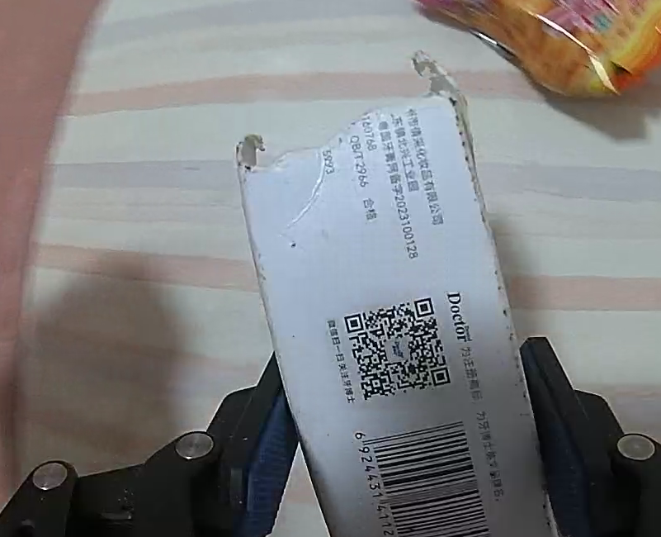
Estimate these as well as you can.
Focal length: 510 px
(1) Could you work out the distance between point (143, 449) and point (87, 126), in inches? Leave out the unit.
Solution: 6
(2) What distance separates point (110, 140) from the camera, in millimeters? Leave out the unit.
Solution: 237
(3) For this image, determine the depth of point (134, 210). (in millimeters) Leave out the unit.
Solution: 224
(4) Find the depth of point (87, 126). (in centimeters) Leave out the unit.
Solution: 24
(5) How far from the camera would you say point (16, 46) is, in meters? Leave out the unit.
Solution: 0.28
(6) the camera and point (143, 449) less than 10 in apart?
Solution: Yes.
